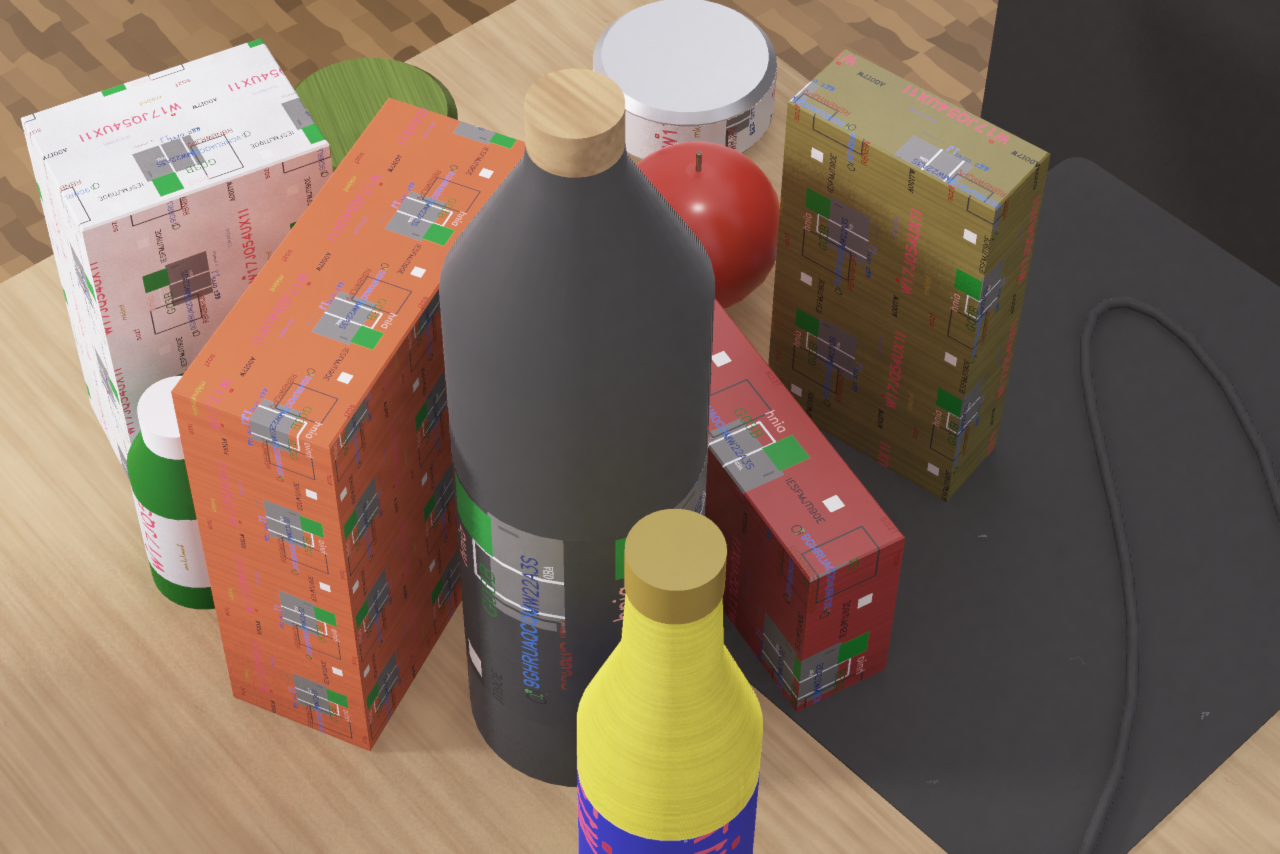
Question: Which is nearest the camera out of the box @ (340, 433) and the can @ (689, 75)? Reply in plain English.
Answer: The box is nearer.

Question: How far do you reckon the bottle @ (670, 708) is from the box @ (340, 433)? Reply in plain English.
Answer: Around 0.147 meters.

Question: Estimate depth: the bottle @ (670, 708). Reply in plain English.
Answer: It's roughly 0.779 meters from the lens.

Question: So how far away from us is the spot at pixel (863, 641) in this picture? Reply in plain English.
Answer: 0.969 meters.

Question: For this image, determine the depth of the spot at pixel (891, 395). Reply in plain English.
Answer: Depth: 1.025 meters.

